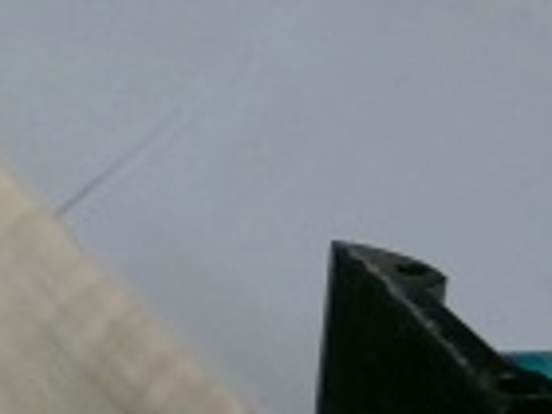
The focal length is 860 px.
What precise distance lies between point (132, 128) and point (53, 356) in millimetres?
64

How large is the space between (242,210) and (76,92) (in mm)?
55

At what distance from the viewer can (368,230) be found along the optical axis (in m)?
0.194

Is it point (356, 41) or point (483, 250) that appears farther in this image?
point (356, 41)

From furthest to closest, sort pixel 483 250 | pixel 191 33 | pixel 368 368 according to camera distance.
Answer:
pixel 191 33 > pixel 483 250 > pixel 368 368

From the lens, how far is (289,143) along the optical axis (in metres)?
0.208

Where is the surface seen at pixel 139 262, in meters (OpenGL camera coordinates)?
(-0.029, -0.012, -0.183)

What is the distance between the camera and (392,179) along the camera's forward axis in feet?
0.666

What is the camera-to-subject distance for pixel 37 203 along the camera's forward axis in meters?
0.191

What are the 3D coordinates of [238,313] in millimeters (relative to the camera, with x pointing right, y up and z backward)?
(-8, -22, -177)

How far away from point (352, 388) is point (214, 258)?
8.9 cm

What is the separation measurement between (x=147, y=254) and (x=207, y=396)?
0.117ft

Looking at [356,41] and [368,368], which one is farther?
[356,41]

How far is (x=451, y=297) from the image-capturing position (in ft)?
0.607

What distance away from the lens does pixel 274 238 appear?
0.190 meters

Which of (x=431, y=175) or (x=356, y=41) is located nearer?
(x=431, y=175)

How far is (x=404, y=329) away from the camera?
0.090 metres

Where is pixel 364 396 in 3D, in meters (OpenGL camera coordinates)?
(0.009, -0.021, -0.098)

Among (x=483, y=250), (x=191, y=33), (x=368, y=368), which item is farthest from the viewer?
(x=191, y=33)

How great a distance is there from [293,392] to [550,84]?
104 millimetres

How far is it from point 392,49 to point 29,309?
0.372ft

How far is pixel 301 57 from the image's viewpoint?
0.226 meters

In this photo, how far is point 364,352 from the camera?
0.099 metres
